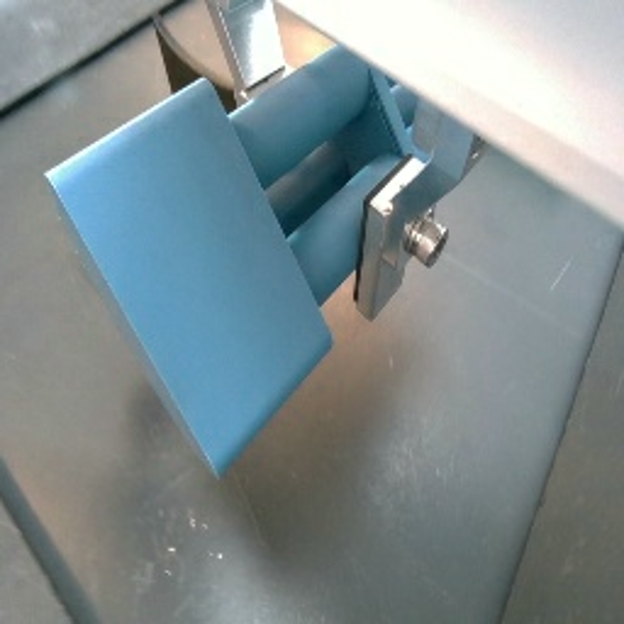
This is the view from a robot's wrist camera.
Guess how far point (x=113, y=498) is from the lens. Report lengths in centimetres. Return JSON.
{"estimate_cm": 19.6}
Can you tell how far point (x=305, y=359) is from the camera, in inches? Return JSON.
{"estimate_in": 3.9}
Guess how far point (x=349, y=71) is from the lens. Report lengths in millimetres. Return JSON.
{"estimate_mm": 119}
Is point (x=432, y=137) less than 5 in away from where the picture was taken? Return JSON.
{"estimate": true}
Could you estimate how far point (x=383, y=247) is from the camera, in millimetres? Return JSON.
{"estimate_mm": 108}
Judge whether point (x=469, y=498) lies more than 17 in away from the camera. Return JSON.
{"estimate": false}
